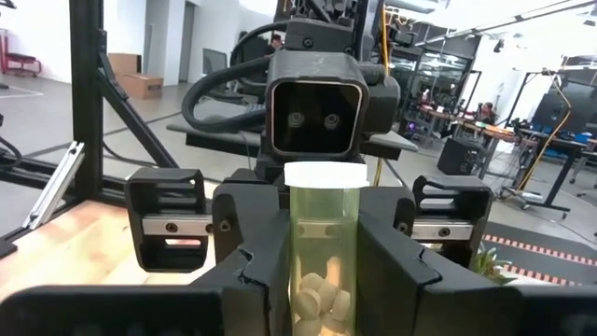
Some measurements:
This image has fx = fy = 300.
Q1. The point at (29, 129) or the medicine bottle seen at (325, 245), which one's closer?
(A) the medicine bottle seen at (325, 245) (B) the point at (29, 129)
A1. (A) the medicine bottle seen at (325, 245)

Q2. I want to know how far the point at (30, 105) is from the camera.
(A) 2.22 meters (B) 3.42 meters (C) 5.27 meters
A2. (B) 3.42 meters

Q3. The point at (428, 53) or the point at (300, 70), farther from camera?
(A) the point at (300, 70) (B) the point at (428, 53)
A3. (B) the point at (428, 53)

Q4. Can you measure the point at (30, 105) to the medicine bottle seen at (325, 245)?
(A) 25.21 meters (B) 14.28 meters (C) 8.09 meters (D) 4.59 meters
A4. (D) 4.59 meters

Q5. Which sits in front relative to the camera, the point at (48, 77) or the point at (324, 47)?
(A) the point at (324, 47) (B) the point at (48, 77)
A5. (A) the point at (324, 47)

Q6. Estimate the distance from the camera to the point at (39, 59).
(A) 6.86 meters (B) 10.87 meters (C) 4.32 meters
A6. (C) 4.32 meters

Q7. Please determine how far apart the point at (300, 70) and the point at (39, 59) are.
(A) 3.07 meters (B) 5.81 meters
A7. (B) 5.81 meters

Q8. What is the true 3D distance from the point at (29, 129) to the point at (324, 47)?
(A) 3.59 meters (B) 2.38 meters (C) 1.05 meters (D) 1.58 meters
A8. (A) 3.59 meters

